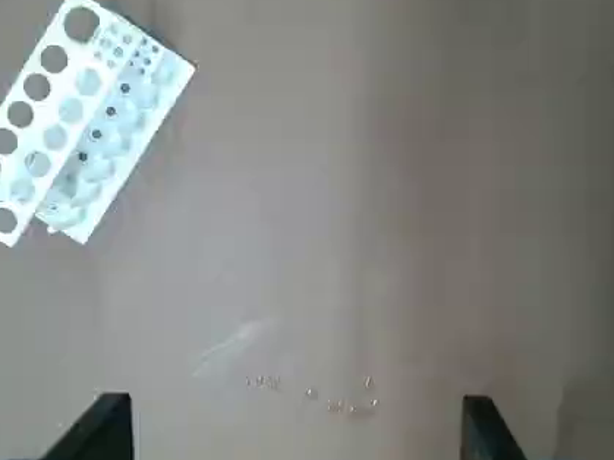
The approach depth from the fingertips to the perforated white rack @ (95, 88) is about 34 centimetres.
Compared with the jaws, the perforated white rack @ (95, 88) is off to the left.
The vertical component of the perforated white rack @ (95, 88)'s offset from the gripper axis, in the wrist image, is 12 centimetres up.
